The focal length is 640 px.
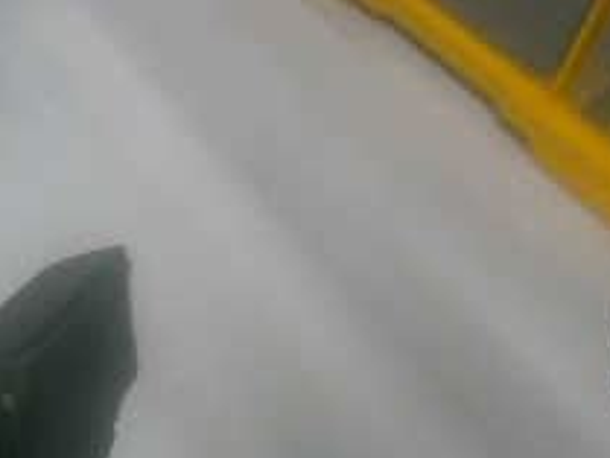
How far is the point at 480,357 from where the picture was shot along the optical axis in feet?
0.79

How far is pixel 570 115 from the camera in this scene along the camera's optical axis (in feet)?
0.92

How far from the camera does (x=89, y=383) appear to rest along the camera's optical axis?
0.08 metres

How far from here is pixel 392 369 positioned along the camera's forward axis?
0.24 metres

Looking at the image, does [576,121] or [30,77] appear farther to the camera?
[30,77]

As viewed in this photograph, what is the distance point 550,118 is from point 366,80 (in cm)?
9.2

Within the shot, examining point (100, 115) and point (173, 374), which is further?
point (100, 115)

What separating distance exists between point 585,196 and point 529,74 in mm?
61

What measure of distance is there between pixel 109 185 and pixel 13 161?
0.05 meters

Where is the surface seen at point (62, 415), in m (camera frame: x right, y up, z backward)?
(-0.027, -0.021, -0.071)

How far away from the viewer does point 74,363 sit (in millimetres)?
74

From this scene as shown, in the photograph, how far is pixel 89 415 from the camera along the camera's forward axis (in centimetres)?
7.7

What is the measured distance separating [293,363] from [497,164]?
13.7 cm

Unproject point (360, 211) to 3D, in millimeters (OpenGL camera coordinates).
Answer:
(24, 7, -277)

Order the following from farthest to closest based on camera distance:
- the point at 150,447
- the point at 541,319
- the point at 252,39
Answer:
1. the point at 252,39
2. the point at 541,319
3. the point at 150,447

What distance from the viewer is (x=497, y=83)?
297 mm

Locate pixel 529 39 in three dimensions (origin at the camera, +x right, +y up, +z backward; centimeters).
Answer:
(10.0, 8.4, -28.3)

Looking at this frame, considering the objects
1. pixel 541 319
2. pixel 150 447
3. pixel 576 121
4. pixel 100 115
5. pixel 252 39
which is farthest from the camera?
pixel 252 39

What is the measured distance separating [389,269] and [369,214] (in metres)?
0.03

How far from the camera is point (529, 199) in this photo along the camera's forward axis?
11.20 inches

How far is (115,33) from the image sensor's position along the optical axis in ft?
1.10

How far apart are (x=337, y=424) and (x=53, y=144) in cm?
17.9

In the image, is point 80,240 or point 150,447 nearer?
point 150,447
